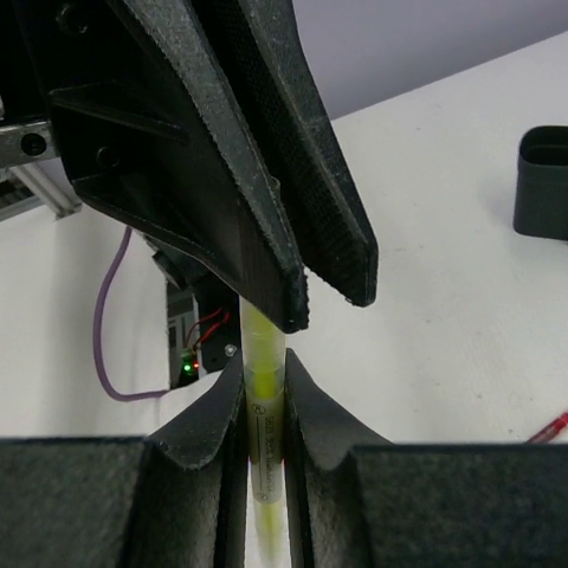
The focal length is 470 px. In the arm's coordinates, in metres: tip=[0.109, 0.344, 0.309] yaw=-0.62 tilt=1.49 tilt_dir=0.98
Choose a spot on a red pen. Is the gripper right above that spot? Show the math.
Red pen: at (552, 431)
Spot straight below the gripper: (266, 347)
Gap right in the picture ~ 0.140 m
Gap up in the picture ~ 0.050 m (as if seen from straight overhead; perspective puts the point's pixel below the landing spot)
Picture right, in the arm's axes = (cos(yaw), sin(yaw)) = (cos(-0.62), sin(-0.62)) = (0.814, -0.581)
Picture up, in the arm's axes = (-sin(yaw), cos(yaw)) = (0.581, 0.814)
Move = gap right * picture right + gap up * picture up = 0.140 * (0.814, -0.581) + 0.050 * (0.581, 0.814) = (0.143, -0.041) m
Target = tip + move = (0.109, 0.344) + (0.143, -0.041) = (0.252, 0.303) m
Length of the move = sqrt(0.143**2 + (-0.041)**2) = 0.149 m
Lined up (within 0.02 m)? 0.149 >= 0.02, so no
